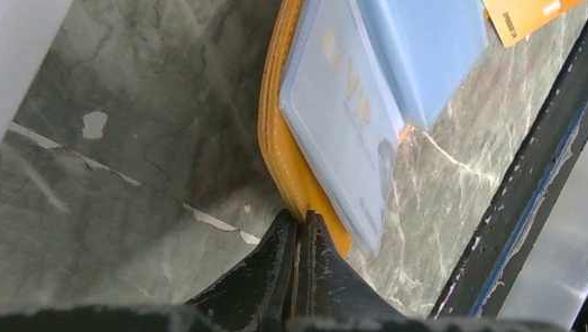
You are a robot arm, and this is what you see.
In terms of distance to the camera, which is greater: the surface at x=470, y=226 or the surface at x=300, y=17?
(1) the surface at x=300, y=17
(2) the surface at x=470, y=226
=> 2
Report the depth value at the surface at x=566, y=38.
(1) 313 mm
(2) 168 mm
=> 1
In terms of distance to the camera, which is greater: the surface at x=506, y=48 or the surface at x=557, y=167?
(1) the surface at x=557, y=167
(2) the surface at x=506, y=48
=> 1
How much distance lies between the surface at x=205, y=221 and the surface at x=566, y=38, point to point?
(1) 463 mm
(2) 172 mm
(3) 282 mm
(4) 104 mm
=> 3
